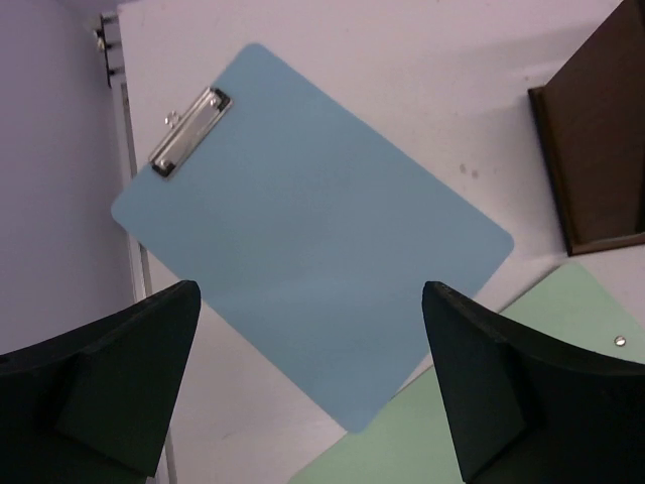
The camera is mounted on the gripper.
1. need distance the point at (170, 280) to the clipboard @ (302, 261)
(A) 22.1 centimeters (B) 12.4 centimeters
B
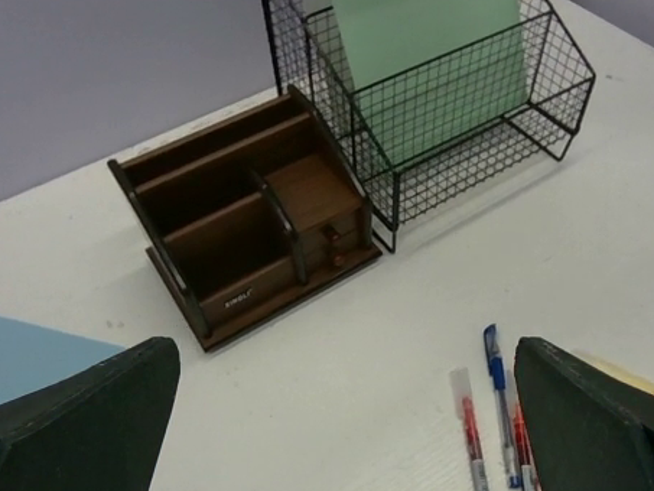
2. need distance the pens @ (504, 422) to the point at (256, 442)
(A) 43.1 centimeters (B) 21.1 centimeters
B
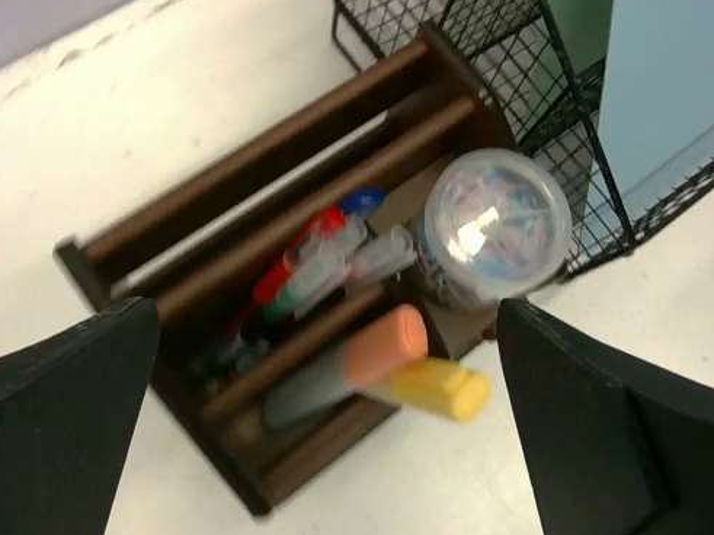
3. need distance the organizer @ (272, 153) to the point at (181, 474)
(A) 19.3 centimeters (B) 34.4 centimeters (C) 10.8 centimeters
A
